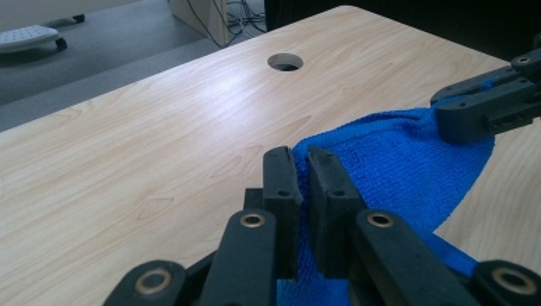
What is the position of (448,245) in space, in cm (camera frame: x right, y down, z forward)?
(12.7, 6.6, 21.7)

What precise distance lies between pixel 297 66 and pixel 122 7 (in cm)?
202.0

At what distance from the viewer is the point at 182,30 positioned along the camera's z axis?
177.5 cm

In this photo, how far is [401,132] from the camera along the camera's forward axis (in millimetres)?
140

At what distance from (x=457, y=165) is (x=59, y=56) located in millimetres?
1859

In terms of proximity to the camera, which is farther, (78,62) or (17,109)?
(78,62)

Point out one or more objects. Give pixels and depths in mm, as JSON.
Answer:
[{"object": "blue towel", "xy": [396, 162], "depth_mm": 128}]

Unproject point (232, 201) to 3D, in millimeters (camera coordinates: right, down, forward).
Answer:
(-32, 41, 255)

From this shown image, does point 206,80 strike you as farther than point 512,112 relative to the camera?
Yes

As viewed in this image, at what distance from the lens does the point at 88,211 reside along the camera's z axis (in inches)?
9.56

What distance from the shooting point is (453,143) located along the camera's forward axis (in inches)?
6.11

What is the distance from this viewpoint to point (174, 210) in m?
0.25

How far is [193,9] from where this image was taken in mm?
1725

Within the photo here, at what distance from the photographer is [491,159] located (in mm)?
302

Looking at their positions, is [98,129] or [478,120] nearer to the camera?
[478,120]

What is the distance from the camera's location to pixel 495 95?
14.2 cm

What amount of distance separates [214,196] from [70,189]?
12.5cm

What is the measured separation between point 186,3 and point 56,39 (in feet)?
2.33
